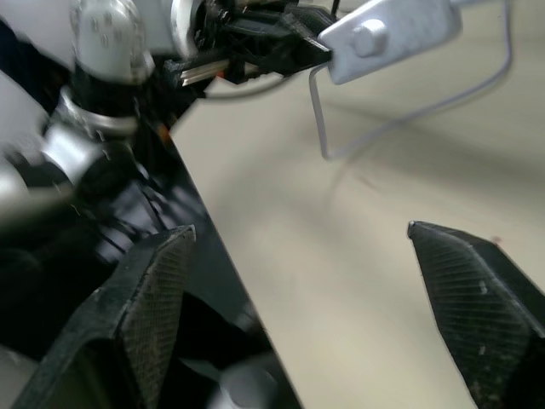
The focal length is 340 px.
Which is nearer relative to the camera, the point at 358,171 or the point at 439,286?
the point at 439,286

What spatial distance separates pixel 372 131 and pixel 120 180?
240 millimetres

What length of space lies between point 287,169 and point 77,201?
8.02 inches

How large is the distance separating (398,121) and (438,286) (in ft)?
0.833

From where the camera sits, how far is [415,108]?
0.304 m

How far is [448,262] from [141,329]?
7.1 cm

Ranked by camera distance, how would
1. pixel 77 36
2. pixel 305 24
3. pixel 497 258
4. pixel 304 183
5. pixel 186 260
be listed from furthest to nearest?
pixel 304 183 > pixel 77 36 > pixel 305 24 > pixel 186 260 > pixel 497 258

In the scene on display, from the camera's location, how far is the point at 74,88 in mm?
270

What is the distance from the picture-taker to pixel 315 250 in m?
0.284

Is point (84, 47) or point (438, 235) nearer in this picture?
point (438, 235)

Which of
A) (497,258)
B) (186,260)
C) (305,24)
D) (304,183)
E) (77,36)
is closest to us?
(497,258)

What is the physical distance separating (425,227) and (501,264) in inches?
1.13

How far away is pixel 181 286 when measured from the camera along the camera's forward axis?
0.090 m

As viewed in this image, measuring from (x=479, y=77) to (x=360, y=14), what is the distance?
20.0cm

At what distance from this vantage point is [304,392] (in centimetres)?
22.3

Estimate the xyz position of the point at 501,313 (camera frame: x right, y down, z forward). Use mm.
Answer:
(44, 21, 63)

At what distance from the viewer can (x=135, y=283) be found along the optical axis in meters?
0.066

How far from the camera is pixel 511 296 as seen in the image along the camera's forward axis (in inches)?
2.41

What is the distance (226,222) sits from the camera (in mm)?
374

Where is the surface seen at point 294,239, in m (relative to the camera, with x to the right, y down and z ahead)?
(0.024, 0.031, 0.306)

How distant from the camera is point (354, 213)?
28.2 cm

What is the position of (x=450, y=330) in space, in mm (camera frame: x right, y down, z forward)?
(44, 30, 80)

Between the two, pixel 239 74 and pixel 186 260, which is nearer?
pixel 186 260
